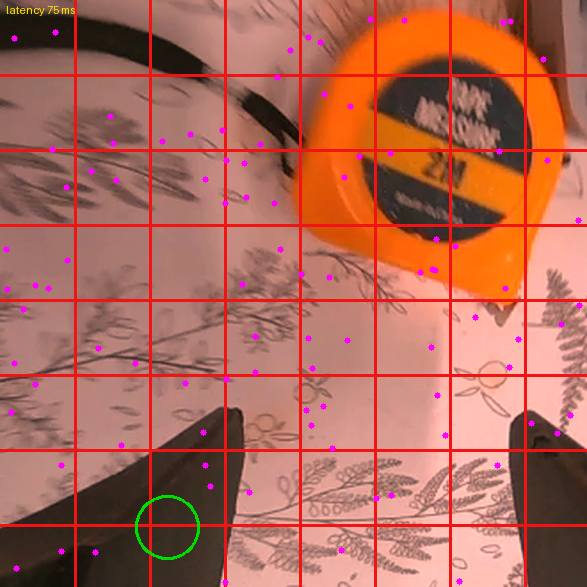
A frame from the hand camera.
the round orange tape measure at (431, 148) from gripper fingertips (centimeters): 6
